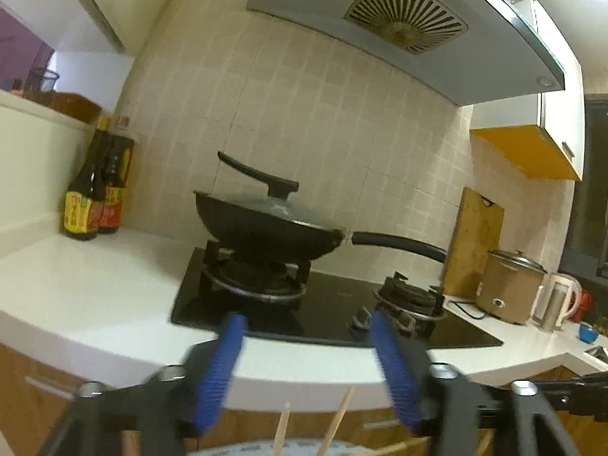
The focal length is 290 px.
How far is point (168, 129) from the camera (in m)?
0.72
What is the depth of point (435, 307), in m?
0.68
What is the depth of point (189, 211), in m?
0.79
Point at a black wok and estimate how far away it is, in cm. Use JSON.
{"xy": [271, 229], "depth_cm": 46.3}
